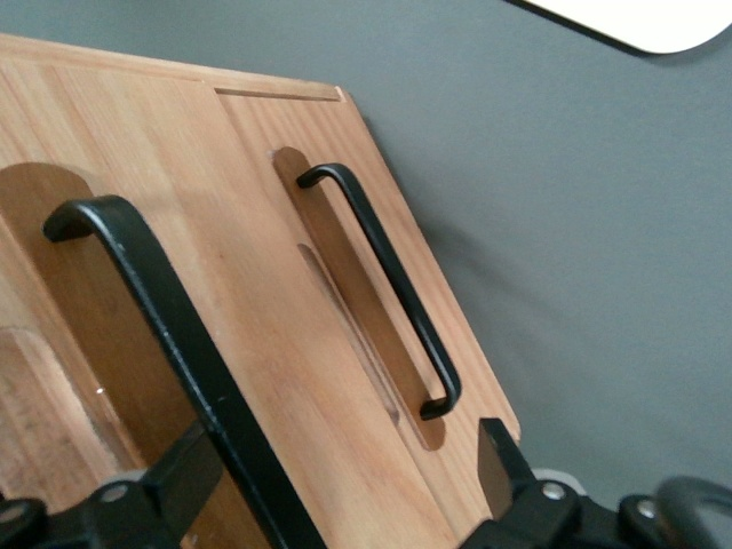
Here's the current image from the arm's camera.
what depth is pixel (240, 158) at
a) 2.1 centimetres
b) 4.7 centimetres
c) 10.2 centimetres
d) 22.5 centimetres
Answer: d
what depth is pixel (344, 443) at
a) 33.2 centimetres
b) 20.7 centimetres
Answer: b
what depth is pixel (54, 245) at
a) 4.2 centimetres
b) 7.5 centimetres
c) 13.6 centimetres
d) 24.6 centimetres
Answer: c
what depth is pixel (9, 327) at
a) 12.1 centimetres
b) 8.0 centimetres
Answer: a
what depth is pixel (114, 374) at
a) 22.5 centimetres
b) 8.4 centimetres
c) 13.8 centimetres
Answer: c
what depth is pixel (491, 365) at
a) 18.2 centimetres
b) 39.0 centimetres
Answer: b
